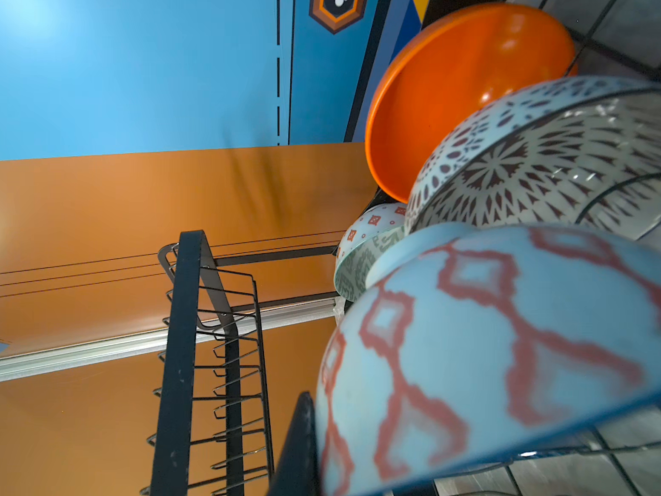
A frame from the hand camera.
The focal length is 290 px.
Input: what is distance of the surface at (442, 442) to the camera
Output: Approximately 1.8 in.
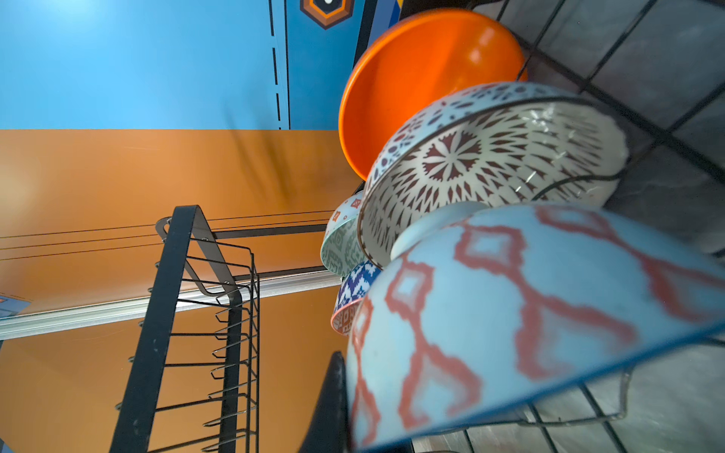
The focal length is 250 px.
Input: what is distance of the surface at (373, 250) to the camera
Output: Approximately 5.5 in.
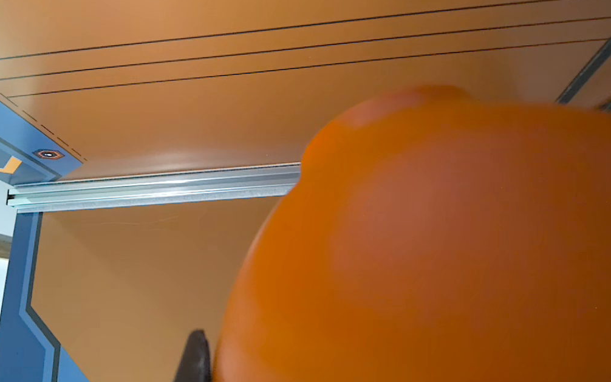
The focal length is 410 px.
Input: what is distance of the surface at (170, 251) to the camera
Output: Approximately 28.9 in.
